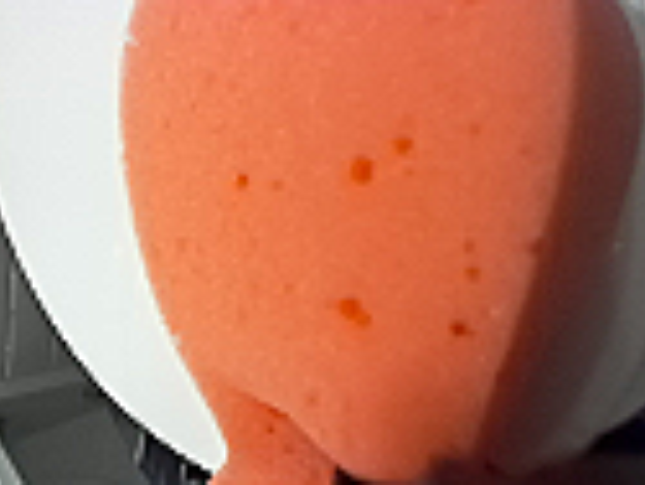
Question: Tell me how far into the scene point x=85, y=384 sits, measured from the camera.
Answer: 36.7 inches

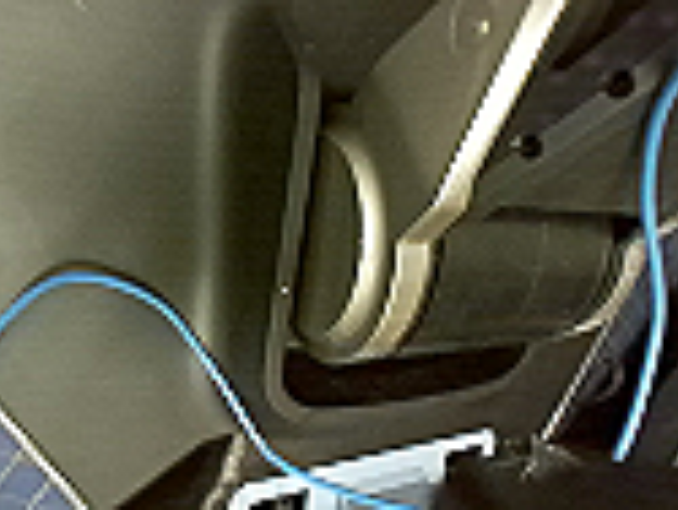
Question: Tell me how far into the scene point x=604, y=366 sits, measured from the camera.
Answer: 42.5 inches

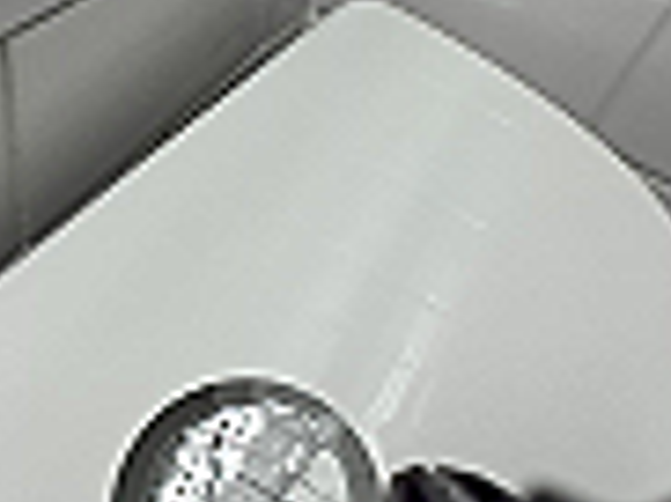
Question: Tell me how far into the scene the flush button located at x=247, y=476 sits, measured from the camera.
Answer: 6.2 inches

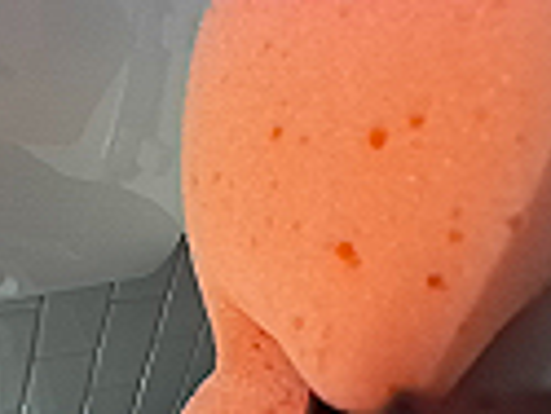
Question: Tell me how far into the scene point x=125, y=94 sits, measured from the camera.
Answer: 9.2 inches

